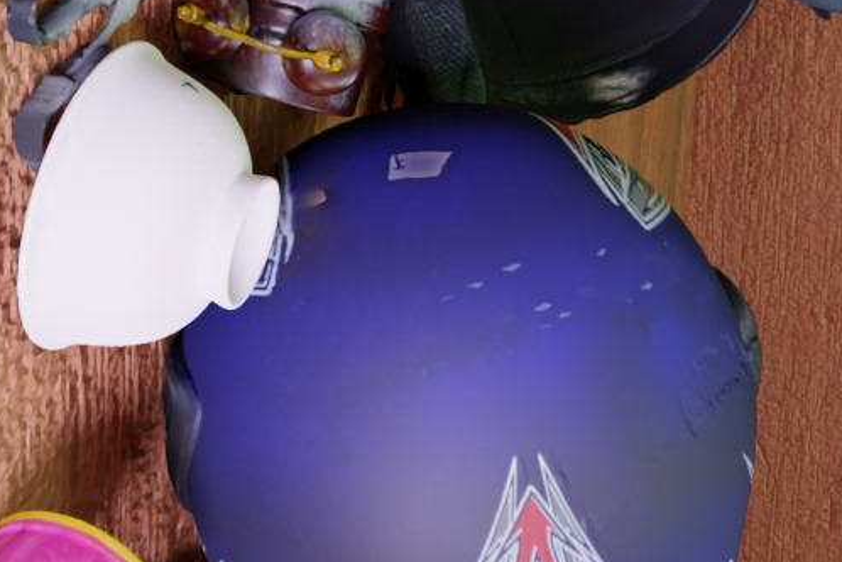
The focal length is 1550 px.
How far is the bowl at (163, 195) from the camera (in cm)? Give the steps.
Edge pixels: (142, 40), (142, 344)
True size: about 11.1 cm
Size in the image = 344 - 40 = 304 px
Distance = focal length * true size / size in the image = 1550 * 11.1 / 304 = 56.6 cm
